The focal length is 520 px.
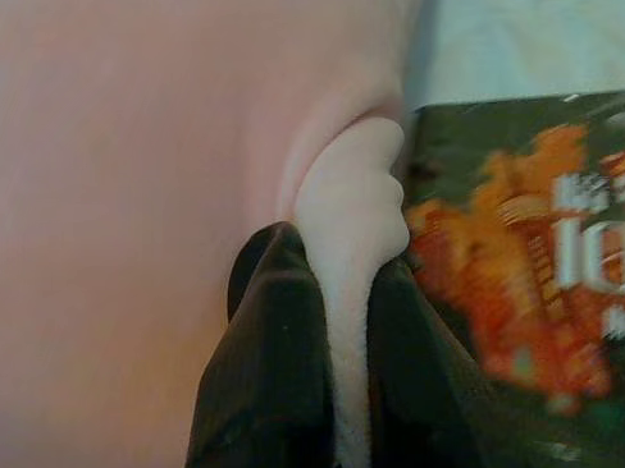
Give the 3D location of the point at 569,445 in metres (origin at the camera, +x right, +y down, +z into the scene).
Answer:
(0.069, 0.057, 0.148)

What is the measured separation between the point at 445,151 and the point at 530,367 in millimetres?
81

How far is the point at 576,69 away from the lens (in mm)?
209

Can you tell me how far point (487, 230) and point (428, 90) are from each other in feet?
0.225

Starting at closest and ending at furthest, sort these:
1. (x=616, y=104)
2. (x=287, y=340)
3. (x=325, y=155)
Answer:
(x=287, y=340) < (x=325, y=155) < (x=616, y=104)

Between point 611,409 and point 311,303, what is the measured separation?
122 mm

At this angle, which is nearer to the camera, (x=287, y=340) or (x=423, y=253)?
(x=287, y=340)

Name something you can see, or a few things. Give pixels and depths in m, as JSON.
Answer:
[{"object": "book", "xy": [551, 294], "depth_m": 0.165}]

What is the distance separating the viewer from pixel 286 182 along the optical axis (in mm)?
114

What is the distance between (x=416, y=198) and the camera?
18.7cm

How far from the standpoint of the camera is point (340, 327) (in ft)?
0.223

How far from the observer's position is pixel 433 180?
19.0 centimetres

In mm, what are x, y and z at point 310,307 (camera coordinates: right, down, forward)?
(0, 9, 66)

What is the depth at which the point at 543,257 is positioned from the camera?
0.171 m

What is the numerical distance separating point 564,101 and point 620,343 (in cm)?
9.1

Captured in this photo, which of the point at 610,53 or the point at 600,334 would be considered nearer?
the point at 600,334

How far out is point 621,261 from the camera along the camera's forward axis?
16.3cm

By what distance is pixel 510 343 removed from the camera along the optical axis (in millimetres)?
162
